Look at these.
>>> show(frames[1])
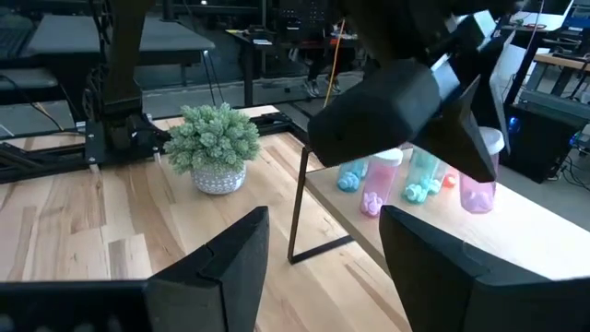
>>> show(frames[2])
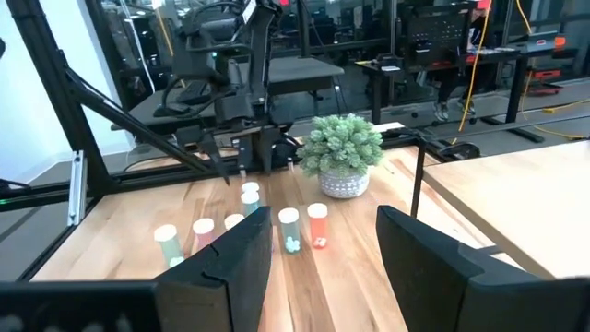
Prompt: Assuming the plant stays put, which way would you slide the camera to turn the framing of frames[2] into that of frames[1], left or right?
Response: right

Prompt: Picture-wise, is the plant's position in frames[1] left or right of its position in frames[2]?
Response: left

